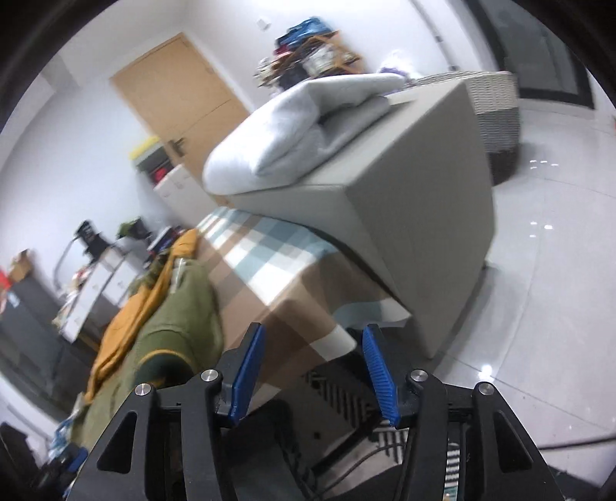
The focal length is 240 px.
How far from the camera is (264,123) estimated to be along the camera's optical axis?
0.609 ft

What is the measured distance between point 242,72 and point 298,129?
217.3cm

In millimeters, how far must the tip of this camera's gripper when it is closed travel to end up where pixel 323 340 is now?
79

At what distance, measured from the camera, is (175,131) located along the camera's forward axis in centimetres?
160.4

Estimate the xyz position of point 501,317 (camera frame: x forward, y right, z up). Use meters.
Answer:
(0.415, 0.430, -0.114)

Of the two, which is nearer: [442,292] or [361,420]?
[442,292]

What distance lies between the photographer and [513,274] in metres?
0.454

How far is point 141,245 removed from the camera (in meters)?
1.633

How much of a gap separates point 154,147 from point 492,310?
2.070 m

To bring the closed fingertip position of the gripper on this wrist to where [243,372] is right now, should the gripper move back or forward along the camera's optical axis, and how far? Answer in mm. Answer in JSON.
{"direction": "back", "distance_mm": 48}

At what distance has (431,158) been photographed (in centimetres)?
21.0

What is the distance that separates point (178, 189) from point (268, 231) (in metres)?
1.504

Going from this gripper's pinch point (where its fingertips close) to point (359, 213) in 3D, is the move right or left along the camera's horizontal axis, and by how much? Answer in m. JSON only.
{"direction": "right", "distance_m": 0.033}

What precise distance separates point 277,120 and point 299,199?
8.0cm

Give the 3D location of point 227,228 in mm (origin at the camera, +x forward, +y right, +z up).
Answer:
(428, -167, 74)

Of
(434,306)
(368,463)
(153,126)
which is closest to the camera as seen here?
(434,306)

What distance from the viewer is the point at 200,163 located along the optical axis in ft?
5.986

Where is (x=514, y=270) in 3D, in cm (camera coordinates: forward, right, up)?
(45.6, 51.6, -0.8)

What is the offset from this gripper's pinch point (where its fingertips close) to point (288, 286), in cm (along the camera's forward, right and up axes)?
(7.0, -2.3, 2.0)

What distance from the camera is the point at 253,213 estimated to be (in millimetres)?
395

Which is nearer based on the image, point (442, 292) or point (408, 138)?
point (408, 138)

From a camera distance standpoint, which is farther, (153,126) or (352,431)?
(153,126)

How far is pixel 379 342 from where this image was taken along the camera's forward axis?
9.7 centimetres

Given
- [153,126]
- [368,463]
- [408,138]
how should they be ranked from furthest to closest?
[153,126] → [368,463] → [408,138]

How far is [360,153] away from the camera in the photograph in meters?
0.186

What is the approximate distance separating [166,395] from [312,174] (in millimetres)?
202

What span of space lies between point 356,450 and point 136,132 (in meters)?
2.499
